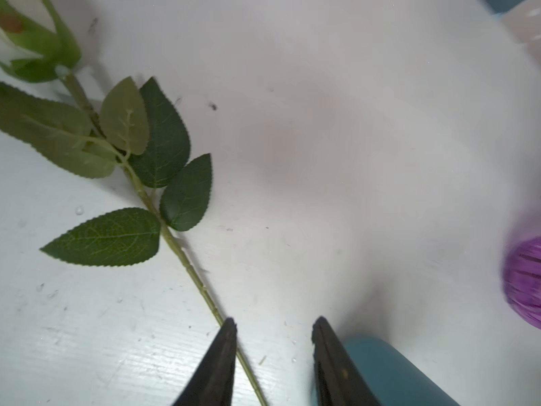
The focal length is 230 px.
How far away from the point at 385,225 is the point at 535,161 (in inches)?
10.64

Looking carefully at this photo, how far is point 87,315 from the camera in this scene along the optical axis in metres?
0.152

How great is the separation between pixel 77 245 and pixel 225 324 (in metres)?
0.085

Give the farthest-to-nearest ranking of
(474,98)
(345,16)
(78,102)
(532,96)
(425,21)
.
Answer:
1. (532,96)
2. (474,98)
3. (425,21)
4. (345,16)
5. (78,102)

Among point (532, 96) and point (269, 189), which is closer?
point (269, 189)

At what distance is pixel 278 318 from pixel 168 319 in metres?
0.085

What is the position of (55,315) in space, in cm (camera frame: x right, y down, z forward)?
(-13.4, 6.5, 14.6)

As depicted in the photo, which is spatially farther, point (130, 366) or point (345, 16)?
point (345, 16)

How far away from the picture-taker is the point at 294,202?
195mm

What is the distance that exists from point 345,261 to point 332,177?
0.074 m

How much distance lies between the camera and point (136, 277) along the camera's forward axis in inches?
6.28

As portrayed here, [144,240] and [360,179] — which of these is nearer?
[144,240]

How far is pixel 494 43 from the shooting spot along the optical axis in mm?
271

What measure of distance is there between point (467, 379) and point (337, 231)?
0.255m

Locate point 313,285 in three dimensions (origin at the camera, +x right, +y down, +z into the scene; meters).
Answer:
(0.038, 0.068, 0.203)

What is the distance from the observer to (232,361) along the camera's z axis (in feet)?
0.285

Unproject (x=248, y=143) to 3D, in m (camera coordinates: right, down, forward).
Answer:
(-0.017, -0.044, 0.180)

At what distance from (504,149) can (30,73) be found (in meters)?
0.453

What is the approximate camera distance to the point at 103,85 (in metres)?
0.149

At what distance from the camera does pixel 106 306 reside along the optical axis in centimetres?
15.5

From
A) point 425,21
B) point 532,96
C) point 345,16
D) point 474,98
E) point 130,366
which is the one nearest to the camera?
point 130,366

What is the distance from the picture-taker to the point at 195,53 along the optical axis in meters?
0.165

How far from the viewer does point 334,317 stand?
211mm
